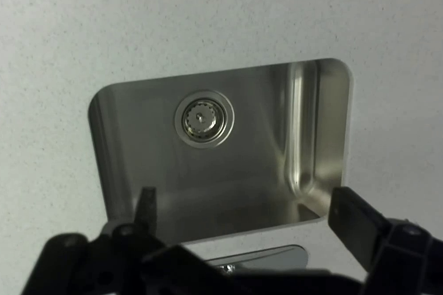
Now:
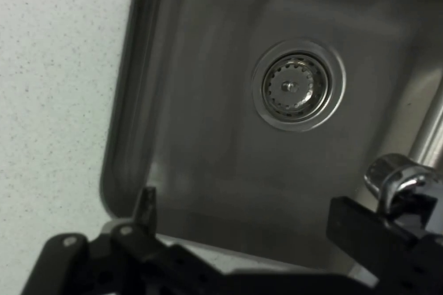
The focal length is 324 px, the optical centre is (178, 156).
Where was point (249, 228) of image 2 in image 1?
[207, 214]
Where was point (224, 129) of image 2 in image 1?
[170, 159]
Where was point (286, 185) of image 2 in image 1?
[221, 178]
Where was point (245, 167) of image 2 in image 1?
[192, 177]
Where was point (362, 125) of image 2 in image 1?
[252, 126]
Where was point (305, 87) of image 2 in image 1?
[210, 117]
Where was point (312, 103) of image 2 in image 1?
[217, 124]
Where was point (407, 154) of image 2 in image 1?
[284, 133]
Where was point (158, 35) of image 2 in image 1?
[106, 121]
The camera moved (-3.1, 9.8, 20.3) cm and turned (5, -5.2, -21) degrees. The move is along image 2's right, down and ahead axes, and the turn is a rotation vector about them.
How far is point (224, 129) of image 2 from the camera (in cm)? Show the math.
Match in image 1: (170, 159)
Lens distortion: small
Without the rotation = (170, 159) rotated by (-5, 5.2, 21) degrees = (193, 189)
Parallax in y = 189 - 129 = 60 px
Pixels from centre = 189 - 156 = 33 px
Depth = (focal length × move down - pixels from centre × move ahead) / parallax = (324 × 9.8 - 33 × 20.3) / 60 = (3175.2 - 669.9) / 60 = 2505.3 / 60 = 41.8 cm
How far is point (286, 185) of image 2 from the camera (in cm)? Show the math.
Match in image 1: (221, 178)
Lens distortion: small
Without the rotation = (221, 178) rotated by (-5, 5.2, 21) degrees = (235, 226)
Parallax in x = 235 - 286 = -51 px
Pixels from centre = 235 - 178 = 57 px
Depth = (focal length × move right - pixels from centre × move ahead) / parallax = (324 × (-3.1) - 57 × 20.3) / (-51) = (-1004.4 - 1157.1) / (-51) = -2161.5 / (-51) = 42.4 cm
